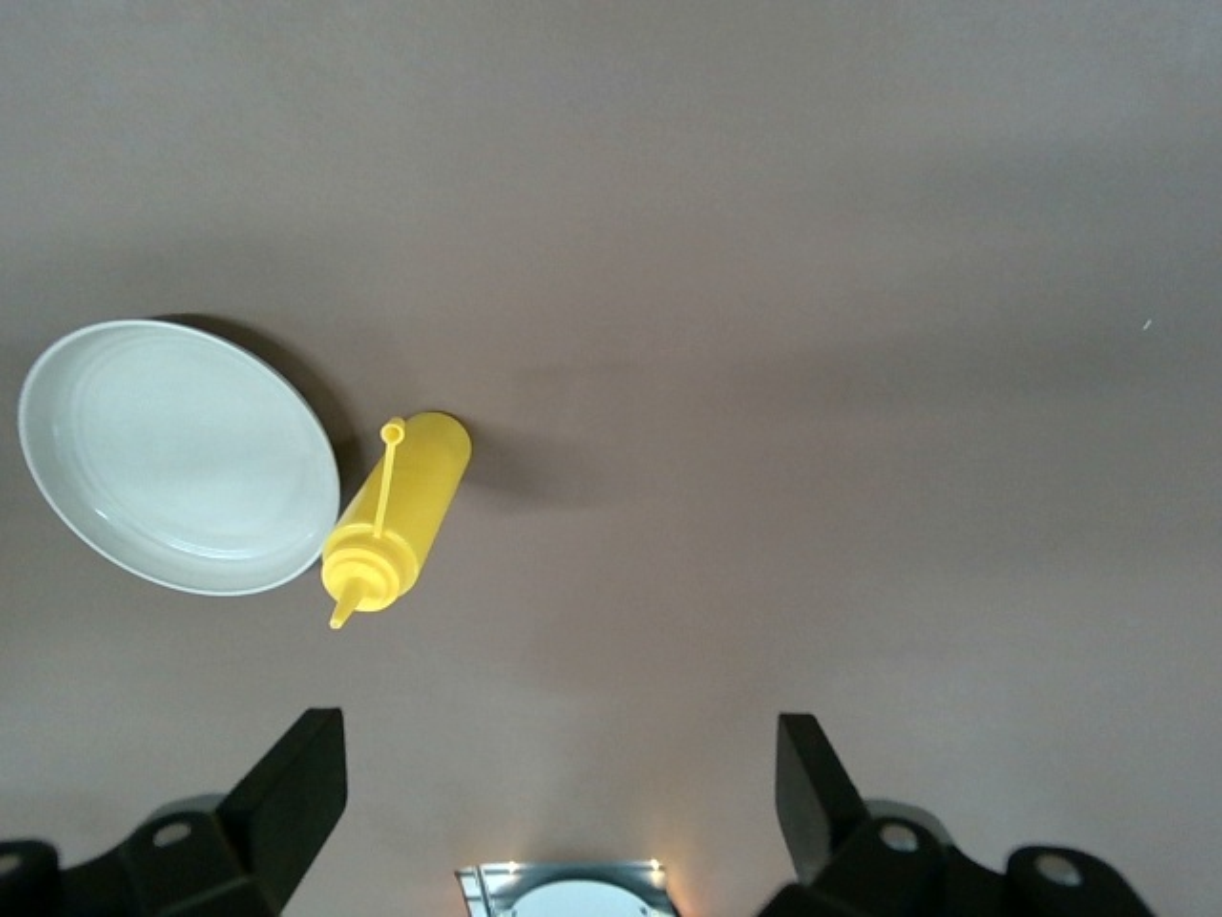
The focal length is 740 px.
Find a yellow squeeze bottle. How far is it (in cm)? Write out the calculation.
Pixel: (375, 553)
Edge pixels: (352, 502), (432, 542)
Apparent size = √((432 - 352)² + (542 - 502)²) = 89 px
True size ≈ 4.5 cm
Depth = focal length × true size / apparent size = 740 × 4.5 / 89 = 37.4 cm
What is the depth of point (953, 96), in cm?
38.1
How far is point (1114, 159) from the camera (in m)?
0.40
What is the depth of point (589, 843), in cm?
67.3
